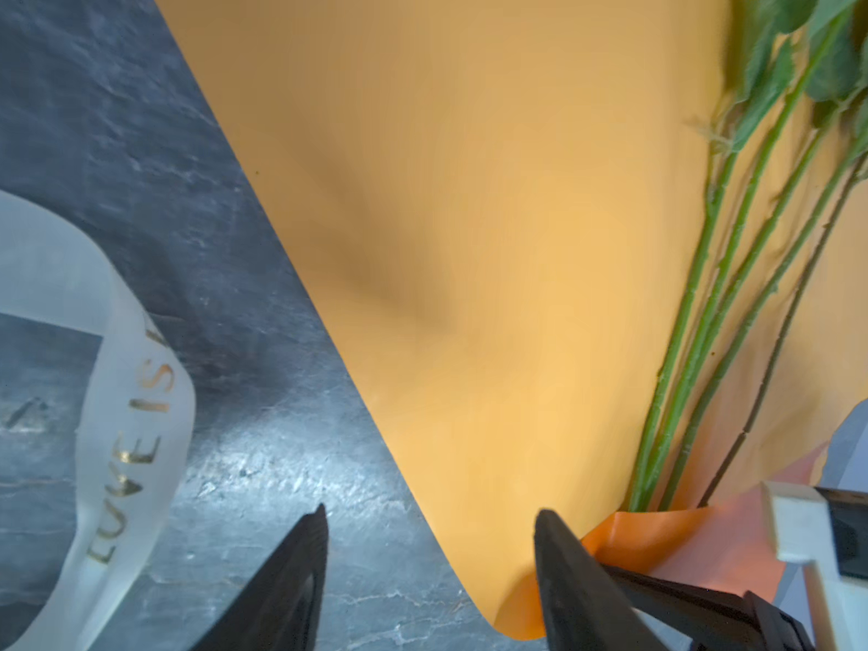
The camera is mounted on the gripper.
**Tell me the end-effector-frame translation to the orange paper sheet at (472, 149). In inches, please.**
0.8 inches to the right, 3.2 inches up, 3.3 inches forward.

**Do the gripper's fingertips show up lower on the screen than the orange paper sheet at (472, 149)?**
Yes.

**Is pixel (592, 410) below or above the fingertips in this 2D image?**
Above.

